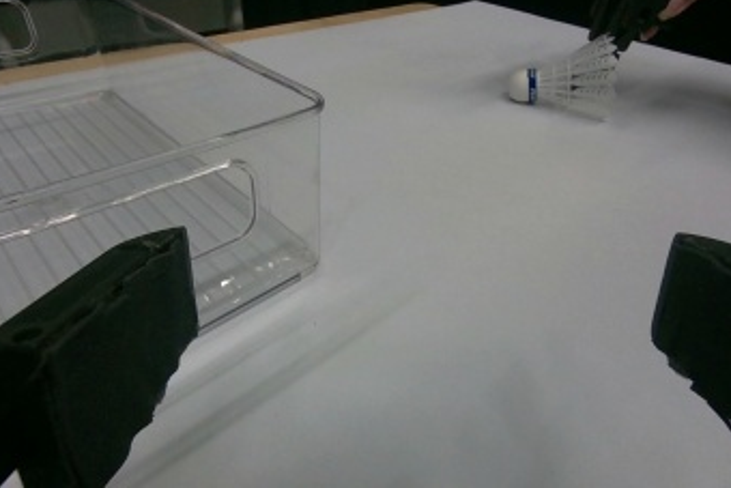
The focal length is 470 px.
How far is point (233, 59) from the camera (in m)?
0.199
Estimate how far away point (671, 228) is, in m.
0.261
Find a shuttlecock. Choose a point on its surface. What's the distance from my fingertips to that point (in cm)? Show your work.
Where the fingertips would meet: pixel (420, 261), depth ≈ 11.4 cm
Shuttlecock: pixel (568, 78), depth ≈ 37.0 cm
Forward = object depth − fingertip depth = 37.0 − 11.4 = 25.6 cm
Right of the fingertips ≈ 14.0 cm
Down from the fingertips ≈ -12.9 cm
Total distance = √(forward² + right² + down²) = √(25.6² + 14.0² + (-12.9)²) = 31.9 cm
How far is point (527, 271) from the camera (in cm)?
22.2
